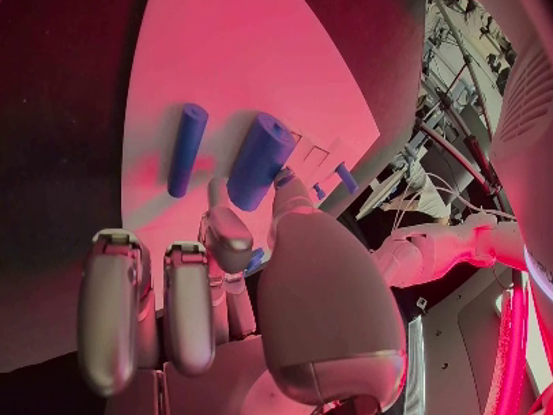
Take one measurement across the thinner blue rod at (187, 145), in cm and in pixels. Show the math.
Physical span ~ 5.3 cm
Edges: (177, 198), (196, 105)
Span in pixels = sqrt((196 - 177)**2 + (198 - 105)**2) = 95 px
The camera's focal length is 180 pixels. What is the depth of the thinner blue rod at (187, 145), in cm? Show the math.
Distance from the camera = focal length * physical span / span in pixels = 180 * 5.3 / 95 = 10.0 cm
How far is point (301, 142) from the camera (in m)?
0.153
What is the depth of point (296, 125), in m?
0.156
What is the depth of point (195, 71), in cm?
8.0
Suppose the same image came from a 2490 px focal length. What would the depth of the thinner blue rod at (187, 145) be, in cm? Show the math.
Distance from the camera = focal length * physical span / span in pixels = 2490 * 5.3 / 95 = 138.9 cm
